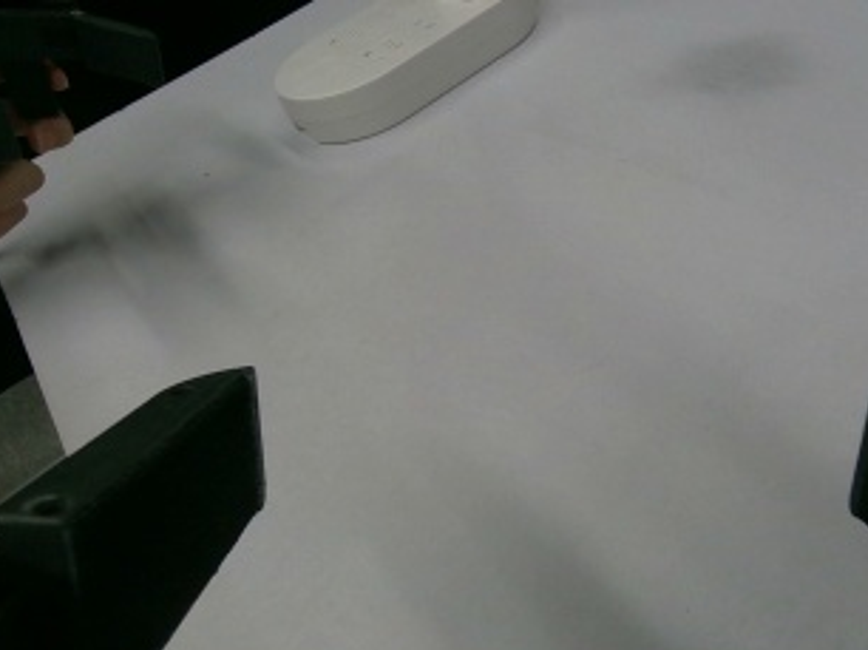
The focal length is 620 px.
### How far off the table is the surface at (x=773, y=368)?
approximately 0 millimeters

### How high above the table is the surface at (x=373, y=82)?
approximately 29 millimeters

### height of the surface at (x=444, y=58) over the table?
approximately 19 millimeters

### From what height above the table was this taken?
approximately 170 millimeters

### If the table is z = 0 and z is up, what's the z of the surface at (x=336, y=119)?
approximately 17 millimeters

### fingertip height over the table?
approximately 82 millimeters

